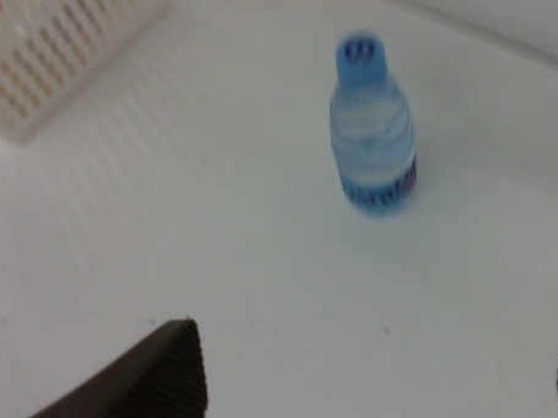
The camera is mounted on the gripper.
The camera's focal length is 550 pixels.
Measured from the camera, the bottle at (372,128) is 39.1cm away.
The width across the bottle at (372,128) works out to 6.2cm.
